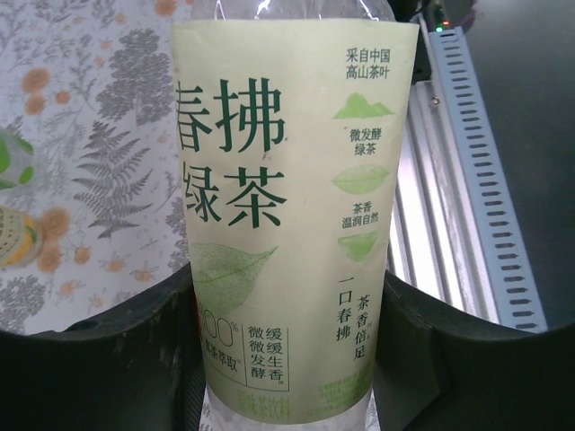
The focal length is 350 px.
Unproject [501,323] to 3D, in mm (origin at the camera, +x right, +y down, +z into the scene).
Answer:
(204, 101, 326)

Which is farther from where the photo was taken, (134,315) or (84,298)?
(84,298)

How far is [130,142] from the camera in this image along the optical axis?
1.401ft

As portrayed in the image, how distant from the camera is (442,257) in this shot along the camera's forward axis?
35.0 centimetres

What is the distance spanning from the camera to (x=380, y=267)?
0.299 ft

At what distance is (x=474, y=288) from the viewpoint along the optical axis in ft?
1.110

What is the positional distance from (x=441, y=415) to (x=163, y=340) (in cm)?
6.2

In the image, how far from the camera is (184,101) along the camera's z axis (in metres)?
0.073

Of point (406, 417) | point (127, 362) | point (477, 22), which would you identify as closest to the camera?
point (127, 362)

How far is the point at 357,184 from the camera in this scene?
0.076 meters

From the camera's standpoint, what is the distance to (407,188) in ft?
1.230

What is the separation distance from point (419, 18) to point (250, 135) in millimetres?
470

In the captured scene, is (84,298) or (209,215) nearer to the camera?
(209,215)

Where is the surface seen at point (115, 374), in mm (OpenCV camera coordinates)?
(-30, 28, 62)

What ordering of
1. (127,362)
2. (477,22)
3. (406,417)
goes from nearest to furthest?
(127,362)
(406,417)
(477,22)

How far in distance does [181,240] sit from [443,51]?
14.95 inches

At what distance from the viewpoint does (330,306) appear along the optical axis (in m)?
0.084

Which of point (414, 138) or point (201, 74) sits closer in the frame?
point (201, 74)

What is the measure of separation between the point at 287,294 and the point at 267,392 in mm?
31

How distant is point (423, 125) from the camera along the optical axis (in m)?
0.394

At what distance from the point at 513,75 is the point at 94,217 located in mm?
509

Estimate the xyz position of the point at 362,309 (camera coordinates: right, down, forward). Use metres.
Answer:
(0.020, 0.024, 0.090)

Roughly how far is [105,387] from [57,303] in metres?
0.389
